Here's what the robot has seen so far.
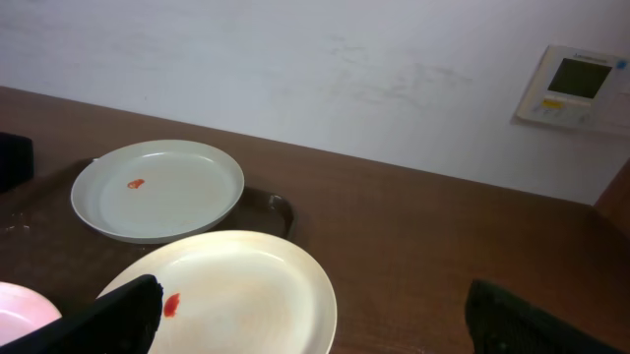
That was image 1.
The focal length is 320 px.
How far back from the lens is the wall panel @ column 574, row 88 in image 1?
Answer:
0.548 m.
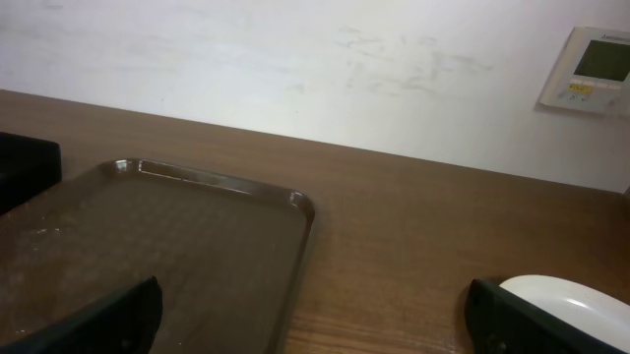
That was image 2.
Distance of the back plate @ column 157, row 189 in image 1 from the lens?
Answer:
0.401 m.
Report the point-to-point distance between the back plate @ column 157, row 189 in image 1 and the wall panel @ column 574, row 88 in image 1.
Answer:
0.687 m.
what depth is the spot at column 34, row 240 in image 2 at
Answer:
0.315 m.
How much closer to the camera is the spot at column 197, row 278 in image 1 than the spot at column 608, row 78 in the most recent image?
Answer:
0.231 m.
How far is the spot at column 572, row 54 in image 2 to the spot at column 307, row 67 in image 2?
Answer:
0.436 m.
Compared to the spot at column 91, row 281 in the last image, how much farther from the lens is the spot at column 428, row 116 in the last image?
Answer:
0.306 m.
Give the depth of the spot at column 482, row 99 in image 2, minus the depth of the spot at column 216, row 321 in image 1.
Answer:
0.299 m.
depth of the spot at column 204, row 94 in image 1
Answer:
0.608 m.
